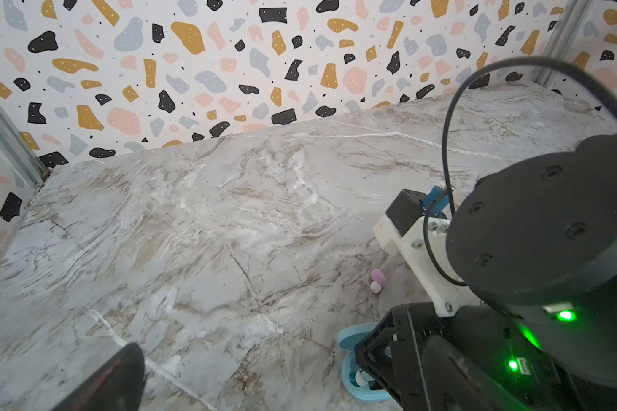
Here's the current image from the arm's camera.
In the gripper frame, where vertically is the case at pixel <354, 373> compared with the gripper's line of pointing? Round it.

Down by 17 centimeters.

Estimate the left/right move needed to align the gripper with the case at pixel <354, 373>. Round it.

Right by 7 centimeters.

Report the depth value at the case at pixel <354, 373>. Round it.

~27 centimeters.

